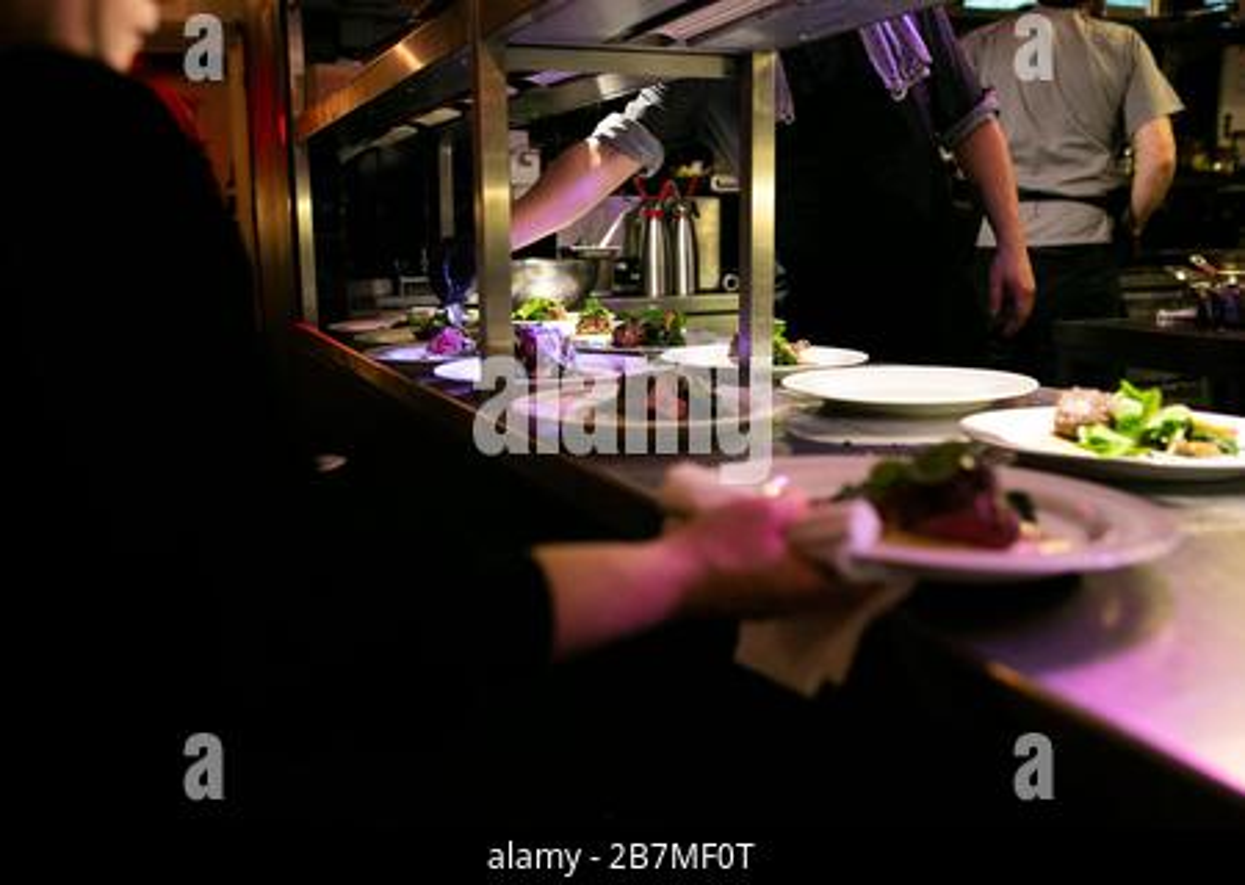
The distance from the camera to the plate of salad @ (781,355) comes out to 2.39 meters.
The spot at (1229,717) has a depth from the camera of 1.17 meters.
The distance between the lens and the spot at (991,681) is 1.23 meters.
As the crow flies, the spot at (29,424) to the plate of salad @ (781,355) is 1.28 meters.
Relative to the camera, the spot at (29,424) sits at a depth of 1.28 meters.
